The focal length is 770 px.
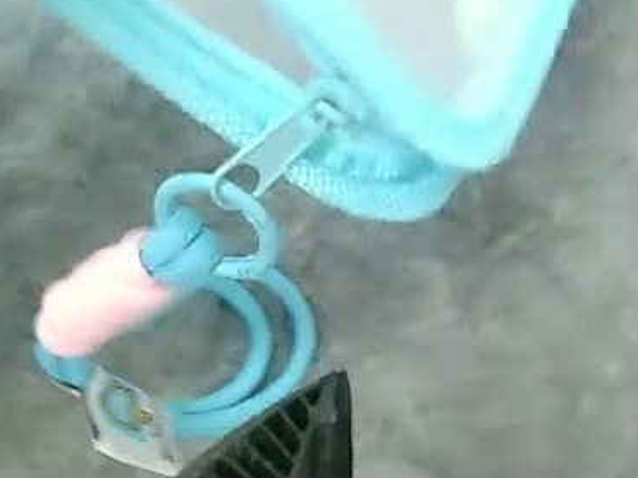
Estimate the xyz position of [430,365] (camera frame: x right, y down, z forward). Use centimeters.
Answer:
(3.3, 3.7, 22.5)

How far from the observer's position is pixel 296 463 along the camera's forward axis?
0.356 feet

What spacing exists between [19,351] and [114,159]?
0.193 feet

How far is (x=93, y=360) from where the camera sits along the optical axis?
22.0 centimetres

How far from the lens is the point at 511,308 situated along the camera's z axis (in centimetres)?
23.0

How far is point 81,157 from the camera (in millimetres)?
233

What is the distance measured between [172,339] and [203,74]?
0.277 feet

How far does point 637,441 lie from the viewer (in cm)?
22.4

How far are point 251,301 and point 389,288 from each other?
0.132 feet

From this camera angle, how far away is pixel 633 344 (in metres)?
0.230

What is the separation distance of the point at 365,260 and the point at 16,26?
12.0 centimetres

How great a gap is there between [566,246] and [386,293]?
0.060m

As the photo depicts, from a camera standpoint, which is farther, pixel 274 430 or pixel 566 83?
pixel 566 83

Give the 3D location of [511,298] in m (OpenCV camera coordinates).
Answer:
(0.058, 0.018, 0.231)

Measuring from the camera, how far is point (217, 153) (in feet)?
0.771

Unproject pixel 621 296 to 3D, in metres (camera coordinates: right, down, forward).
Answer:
(0.094, 0.018, 0.233)

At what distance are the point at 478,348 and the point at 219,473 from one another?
5.32 inches

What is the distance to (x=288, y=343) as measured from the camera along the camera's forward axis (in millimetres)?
223

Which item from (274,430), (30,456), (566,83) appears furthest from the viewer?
(566,83)

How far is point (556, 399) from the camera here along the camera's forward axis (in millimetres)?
225

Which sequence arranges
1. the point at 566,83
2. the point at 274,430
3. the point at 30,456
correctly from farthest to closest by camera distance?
the point at 566,83, the point at 30,456, the point at 274,430

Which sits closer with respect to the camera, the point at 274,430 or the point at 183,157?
the point at 274,430

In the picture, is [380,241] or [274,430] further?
[380,241]
